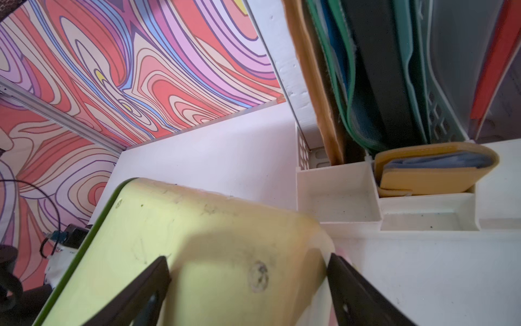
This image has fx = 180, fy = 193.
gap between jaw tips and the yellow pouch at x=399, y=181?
around 0.172m

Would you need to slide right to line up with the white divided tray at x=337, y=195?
yes

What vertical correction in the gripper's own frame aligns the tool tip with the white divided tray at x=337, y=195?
down by 0.079m

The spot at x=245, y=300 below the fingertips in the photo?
yes

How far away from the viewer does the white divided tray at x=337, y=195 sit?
around 0.282m

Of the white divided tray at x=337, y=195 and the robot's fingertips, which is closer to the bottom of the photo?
the robot's fingertips

